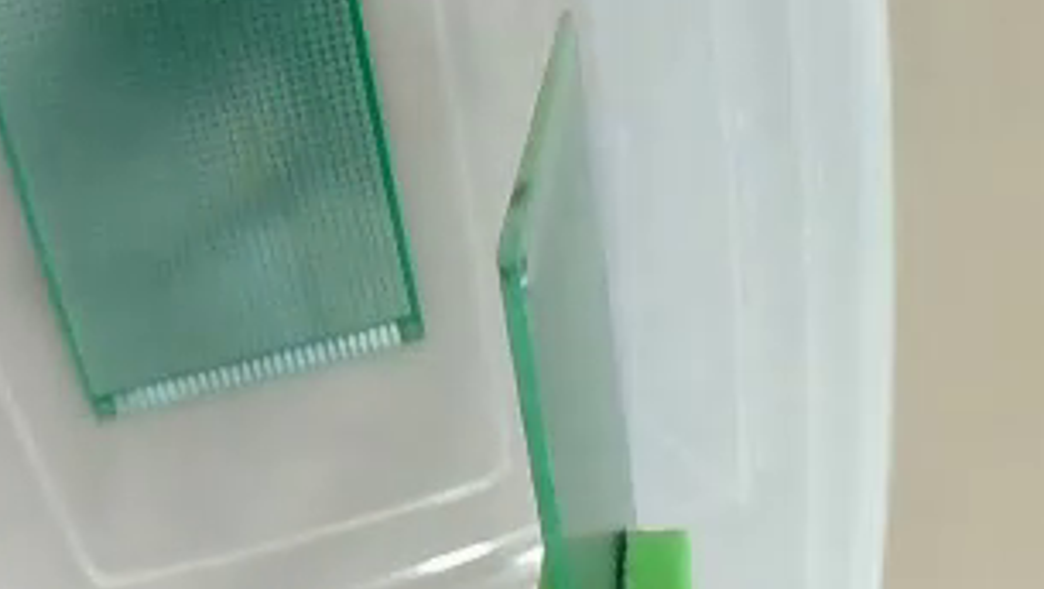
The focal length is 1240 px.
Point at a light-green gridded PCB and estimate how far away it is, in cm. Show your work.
Pixel: (162, 8)
Opposite edges: (11, 168), (370, 76)
Apparent span = √((370 - 11)² + (168 - 76)²) = 371 px
Real span ≈ 8.1 cm
Distance from the camera = focal length × real span / apparent span = 1240 × 8.1 / 371 = 27.1 cm
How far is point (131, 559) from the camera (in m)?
0.301
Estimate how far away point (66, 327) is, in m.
0.272
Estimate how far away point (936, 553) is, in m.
0.380
